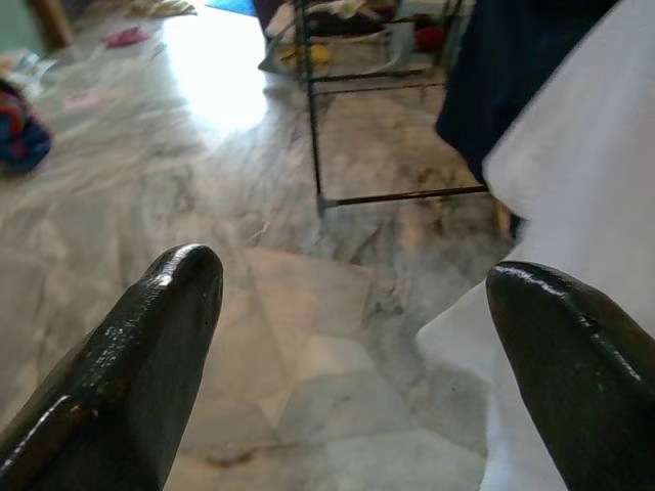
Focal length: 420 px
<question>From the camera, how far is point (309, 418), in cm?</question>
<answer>Approx. 79.4 cm.</answer>
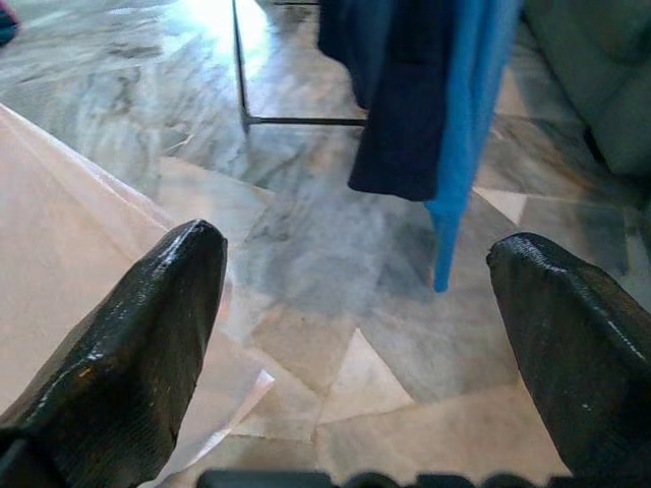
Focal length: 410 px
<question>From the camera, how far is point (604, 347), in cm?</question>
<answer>Approx. 6.3 cm.</answer>
